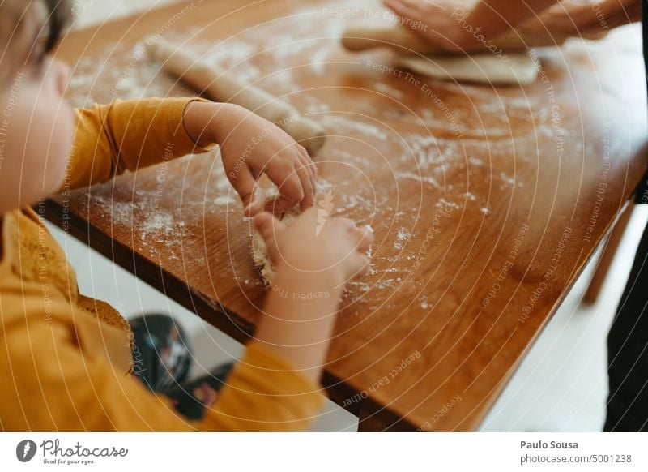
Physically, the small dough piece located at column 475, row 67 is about 194 mm in length.
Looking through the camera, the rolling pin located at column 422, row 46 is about 1053 mm away.
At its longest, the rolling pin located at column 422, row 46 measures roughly 371 mm.
